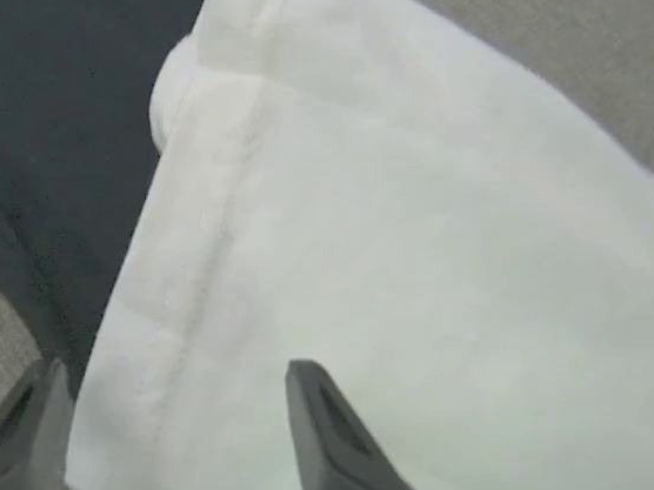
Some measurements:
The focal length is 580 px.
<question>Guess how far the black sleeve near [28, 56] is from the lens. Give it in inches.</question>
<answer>6.0 inches</answer>
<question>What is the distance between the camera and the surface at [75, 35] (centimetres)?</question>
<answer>15.9 centimetres</answer>
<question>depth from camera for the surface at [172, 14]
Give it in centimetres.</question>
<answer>17.0 centimetres</answer>
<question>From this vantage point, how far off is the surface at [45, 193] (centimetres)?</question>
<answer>14.1 centimetres</answer>
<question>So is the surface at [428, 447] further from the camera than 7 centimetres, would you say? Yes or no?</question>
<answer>yes</answer>
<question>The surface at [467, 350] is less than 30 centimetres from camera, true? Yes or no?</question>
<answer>yes</answer>
